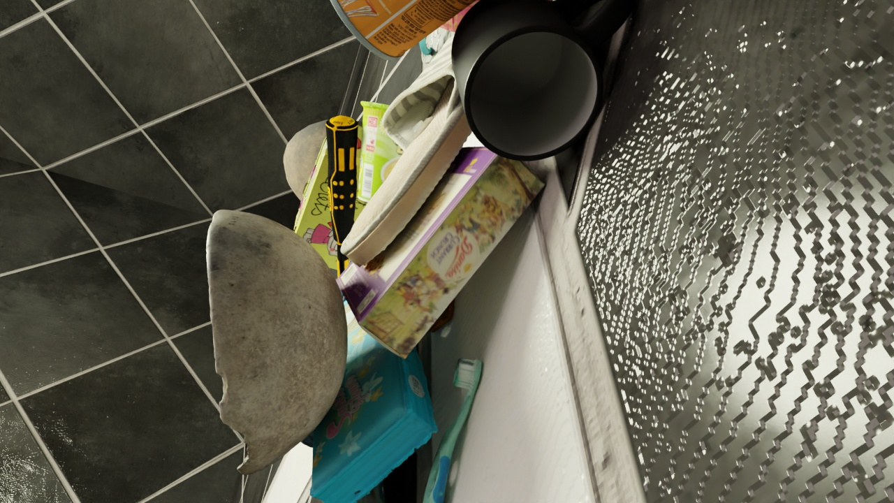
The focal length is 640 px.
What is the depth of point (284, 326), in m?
0.409
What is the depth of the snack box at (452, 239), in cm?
46.5
